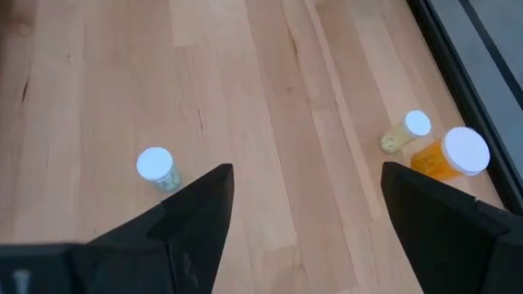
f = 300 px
Q: How far does the arm still need to advance before the fingertips are even with the larger orange bottle at pixel [448, 154] in m?
A: roughly 0.156 m
Q: If I wanted my jaws lined up with the small green bottle at pixel [157, 168], how far would I slide sideways in m?
A: 0.111 m left
Q: Measure how far the small yellowish bottle at pixel [407, 131] is from the gripper's fingertips. Report lengths in m.
A: roughly 0.215 m
Q: Where does the larger orange bottle at pixel [448, 154] sit, left or right, with respect to the gripper?
A: right
